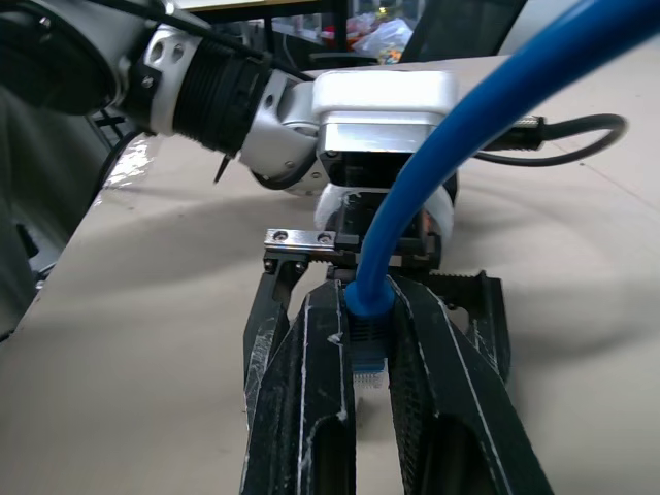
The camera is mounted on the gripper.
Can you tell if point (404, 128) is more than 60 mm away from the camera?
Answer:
yes
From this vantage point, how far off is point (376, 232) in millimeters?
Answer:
64 mm
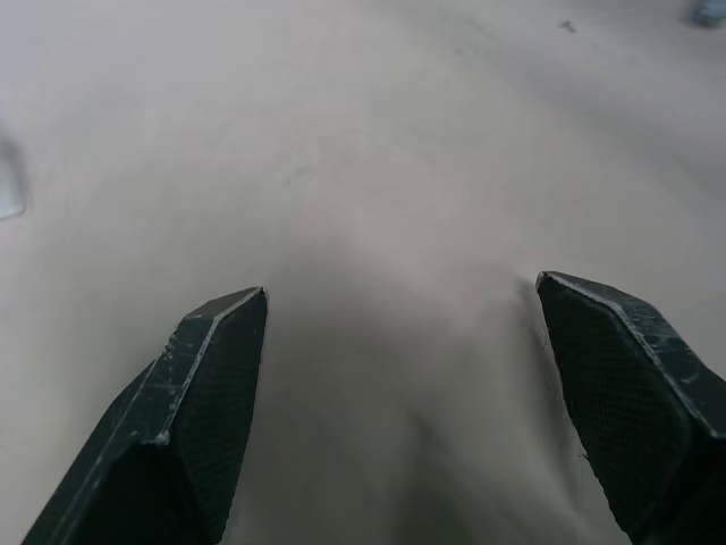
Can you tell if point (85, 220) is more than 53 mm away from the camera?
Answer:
yes
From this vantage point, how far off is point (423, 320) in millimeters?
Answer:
106 mm
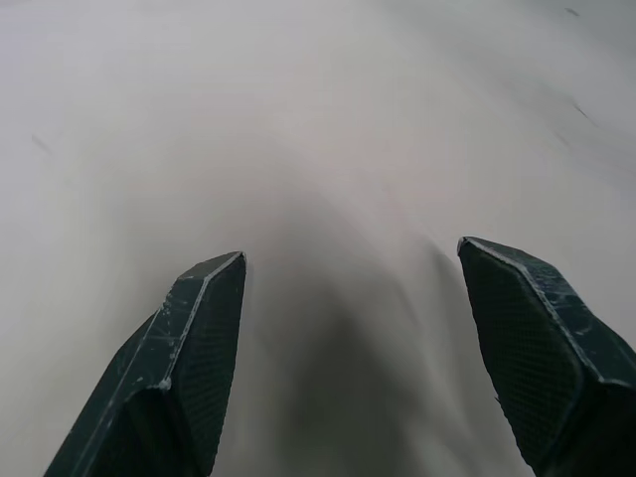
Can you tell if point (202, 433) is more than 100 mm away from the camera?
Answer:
no
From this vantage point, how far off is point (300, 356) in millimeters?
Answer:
99 mm
